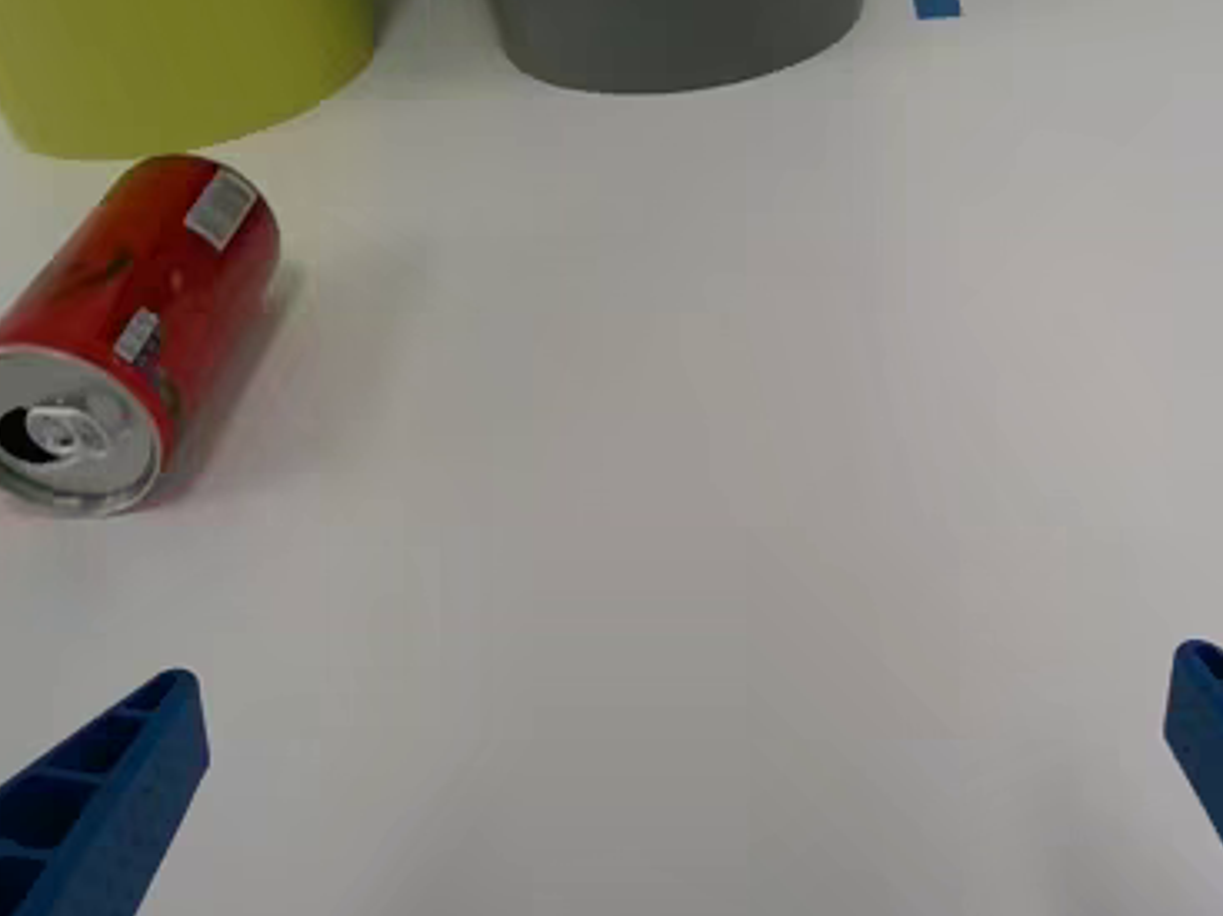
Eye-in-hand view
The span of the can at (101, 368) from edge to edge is 51 millimetres.
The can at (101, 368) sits 305 millimetres from the camera.
